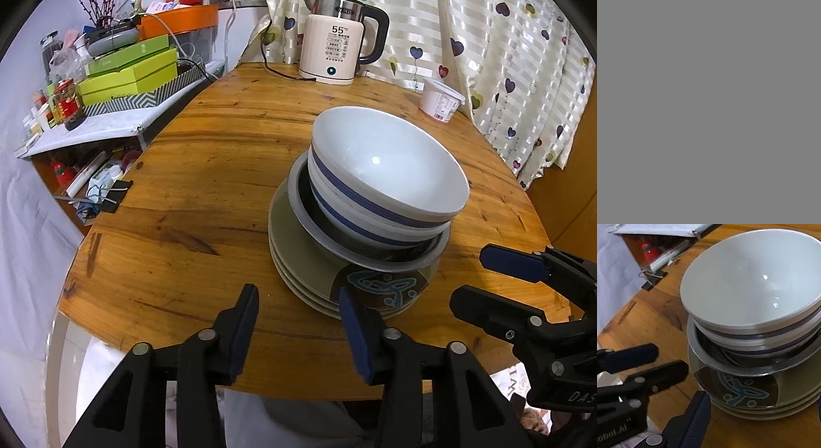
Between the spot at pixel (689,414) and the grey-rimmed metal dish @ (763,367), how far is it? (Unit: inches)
2.6 in.

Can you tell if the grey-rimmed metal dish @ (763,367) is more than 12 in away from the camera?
No.

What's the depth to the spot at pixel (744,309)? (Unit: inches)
7.6 in.

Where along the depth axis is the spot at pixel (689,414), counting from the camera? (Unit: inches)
3.9 in.

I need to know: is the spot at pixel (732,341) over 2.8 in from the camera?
Yes.

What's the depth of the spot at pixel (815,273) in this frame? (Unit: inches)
5.9 in.

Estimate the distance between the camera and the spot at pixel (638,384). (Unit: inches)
5.5 in.

